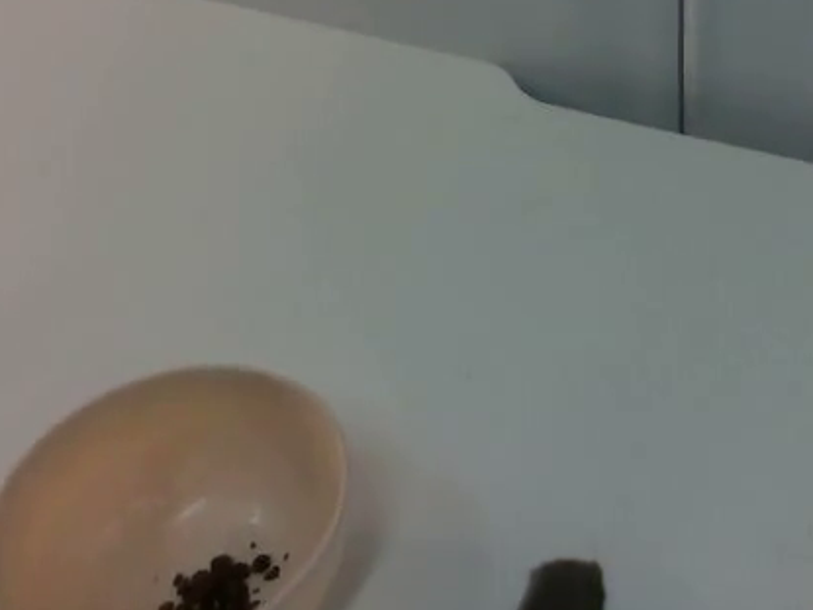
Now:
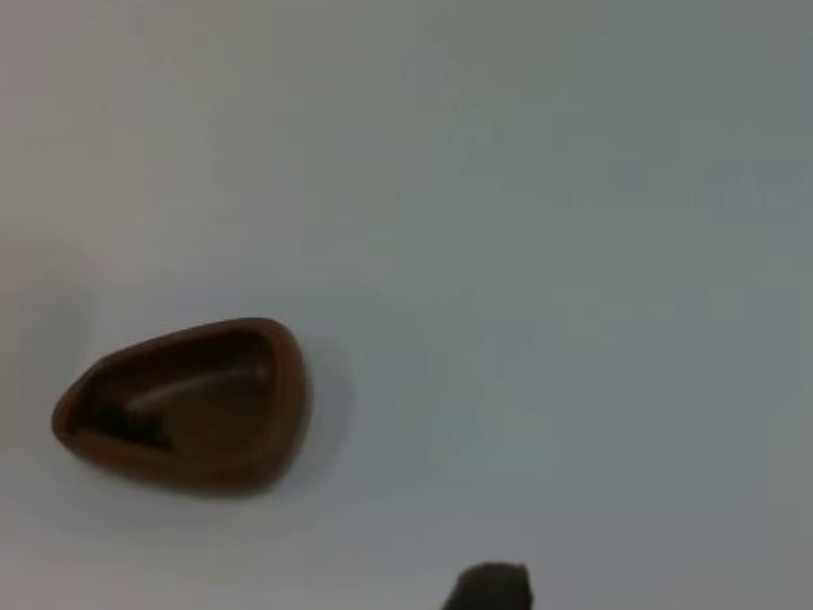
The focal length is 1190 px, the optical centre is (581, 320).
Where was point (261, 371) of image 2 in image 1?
out of view
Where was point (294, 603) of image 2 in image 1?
out of view
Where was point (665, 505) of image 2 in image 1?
out of view
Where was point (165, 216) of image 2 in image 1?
[577, 495]
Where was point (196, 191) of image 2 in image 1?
[611, 473]
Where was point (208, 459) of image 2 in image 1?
out of view
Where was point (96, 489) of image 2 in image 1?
out of view
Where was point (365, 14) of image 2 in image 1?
[810, 308]
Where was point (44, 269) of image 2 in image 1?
[457, 523]
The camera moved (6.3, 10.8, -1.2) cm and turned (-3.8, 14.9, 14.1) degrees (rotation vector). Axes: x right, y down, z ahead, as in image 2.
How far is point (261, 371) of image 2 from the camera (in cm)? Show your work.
Match in image 1: out of view, so can't triangulate
Depth ≈ 47.7 cm
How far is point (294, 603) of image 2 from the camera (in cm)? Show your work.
Match in image 1: out of view, so can't triangulate
Depth ≈ 42.3 cm
